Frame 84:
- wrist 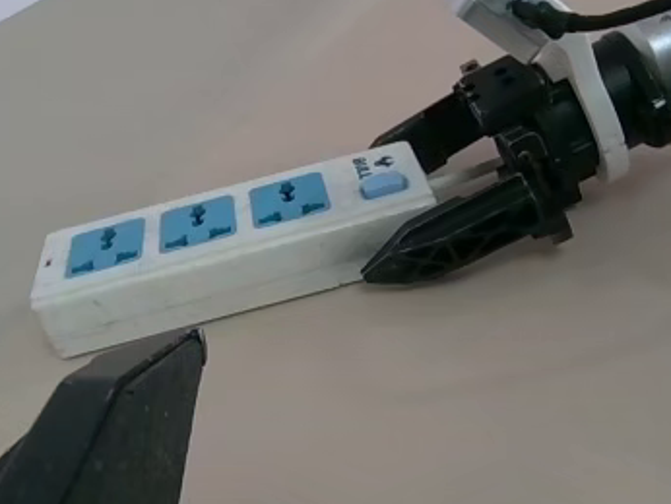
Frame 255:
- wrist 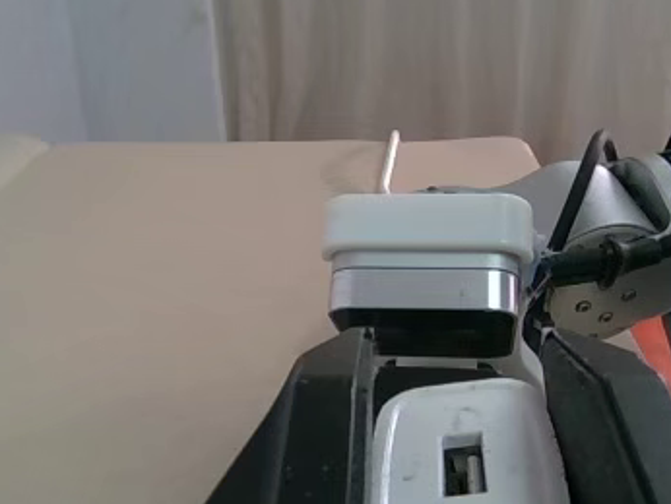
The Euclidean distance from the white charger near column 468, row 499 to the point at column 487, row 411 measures 14 mm.
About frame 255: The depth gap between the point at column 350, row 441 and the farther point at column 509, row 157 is 600 mm.
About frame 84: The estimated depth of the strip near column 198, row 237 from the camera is 339 mm.
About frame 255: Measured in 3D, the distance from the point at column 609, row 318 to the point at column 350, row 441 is 218 mm.
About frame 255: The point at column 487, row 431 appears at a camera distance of 85 mm.
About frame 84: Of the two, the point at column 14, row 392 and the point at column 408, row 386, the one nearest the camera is the point at column 408, row 386.
